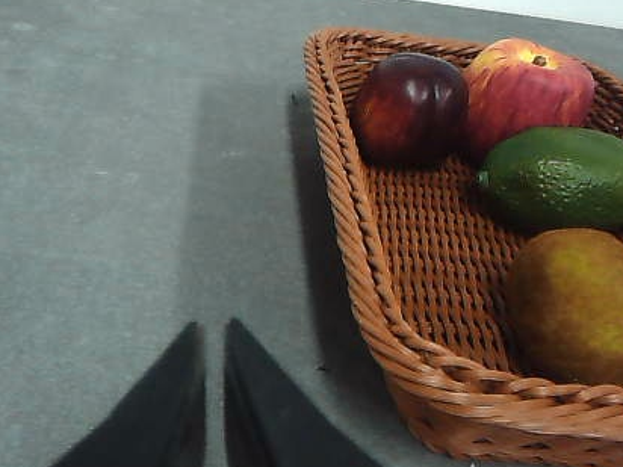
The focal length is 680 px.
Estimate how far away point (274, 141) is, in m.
0.429
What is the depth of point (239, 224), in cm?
35.0
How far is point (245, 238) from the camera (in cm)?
34.2
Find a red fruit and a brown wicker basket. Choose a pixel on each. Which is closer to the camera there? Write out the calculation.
Red fruit: at (525, 85), depth ≈ 36.9 cm
Brown wicker basket: at (427, 257), depth ≈ 33.1 cm
Comparison: 33.1 < 36.9
Answer: brown wicker basket
